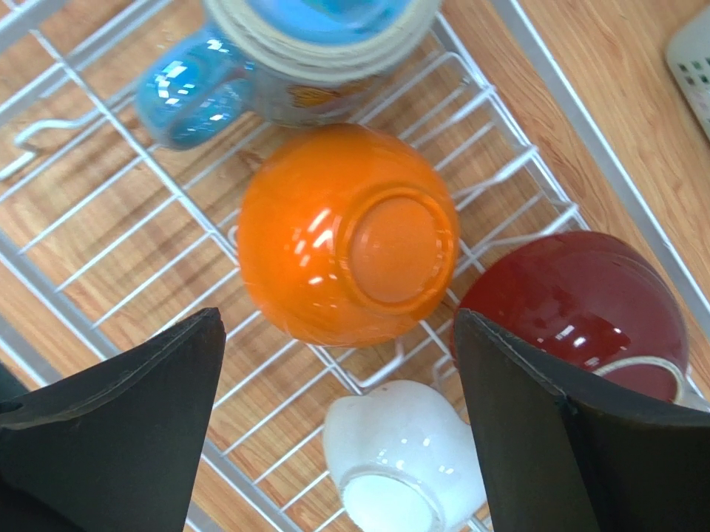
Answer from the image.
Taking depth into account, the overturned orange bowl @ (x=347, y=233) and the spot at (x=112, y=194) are 18 cm apart.
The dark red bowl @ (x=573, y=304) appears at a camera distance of 22 cm.
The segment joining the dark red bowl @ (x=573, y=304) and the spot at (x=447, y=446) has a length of 9 cm.
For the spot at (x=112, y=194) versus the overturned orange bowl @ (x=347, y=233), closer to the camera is the overturned orange bowl @ (x=347, y=233).
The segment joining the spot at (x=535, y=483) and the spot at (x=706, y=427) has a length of 5 cm.
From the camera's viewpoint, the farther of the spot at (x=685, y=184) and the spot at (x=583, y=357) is the spot at (x=685, y=184).
